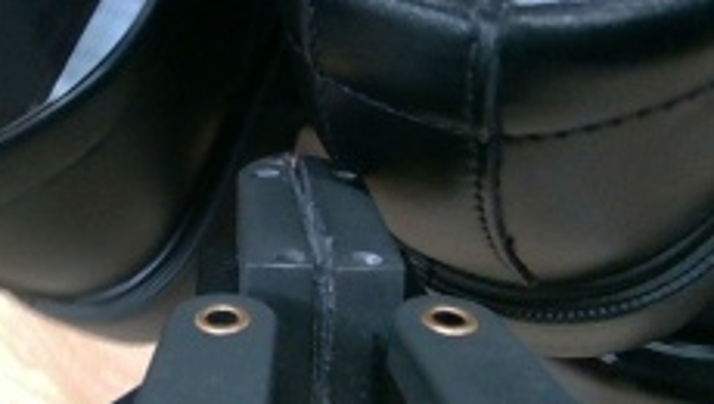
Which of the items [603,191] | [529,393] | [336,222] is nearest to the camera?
[529,393]

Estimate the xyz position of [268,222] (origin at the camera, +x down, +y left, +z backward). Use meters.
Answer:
(0.003, 0.012, -0.091)

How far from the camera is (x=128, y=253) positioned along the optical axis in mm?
157

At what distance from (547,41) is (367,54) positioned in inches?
1.46

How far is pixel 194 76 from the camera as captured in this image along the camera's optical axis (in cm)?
14.4

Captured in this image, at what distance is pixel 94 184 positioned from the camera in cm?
13.8

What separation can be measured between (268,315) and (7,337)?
28.9 cm

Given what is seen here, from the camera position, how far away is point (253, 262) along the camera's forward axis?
8.2cm

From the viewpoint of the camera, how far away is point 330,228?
9.1cm

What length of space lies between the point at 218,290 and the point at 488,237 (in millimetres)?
44

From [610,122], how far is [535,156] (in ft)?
0.04

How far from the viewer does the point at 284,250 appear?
0.09 meters

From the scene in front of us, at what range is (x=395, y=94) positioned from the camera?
111mm

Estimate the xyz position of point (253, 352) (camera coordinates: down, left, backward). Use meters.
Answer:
(0.015, 0.010, -0.067)

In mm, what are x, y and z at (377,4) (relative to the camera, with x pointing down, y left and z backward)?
(-23, -2, -81)

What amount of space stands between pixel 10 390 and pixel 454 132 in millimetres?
267

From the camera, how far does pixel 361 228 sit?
91 millimetres

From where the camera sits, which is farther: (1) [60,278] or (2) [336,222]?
(1) [60,278]

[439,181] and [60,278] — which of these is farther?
[60,278]

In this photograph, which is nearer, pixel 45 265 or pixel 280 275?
pixel 280 275

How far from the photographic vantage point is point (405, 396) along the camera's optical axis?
73mm

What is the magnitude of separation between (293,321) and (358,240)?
0.044 ft

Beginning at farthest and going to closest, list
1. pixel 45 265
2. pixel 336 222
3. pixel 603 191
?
1. pixel 45 265
2. pixel 603 191
3. pixel 336 222
